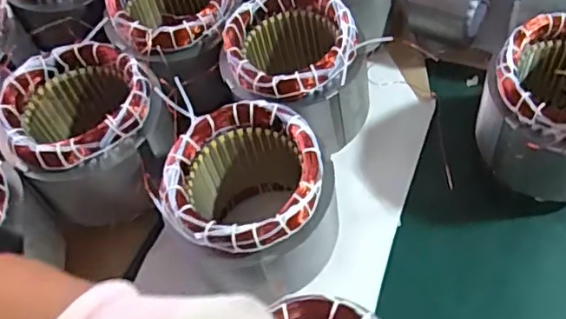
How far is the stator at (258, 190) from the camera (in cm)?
54.1
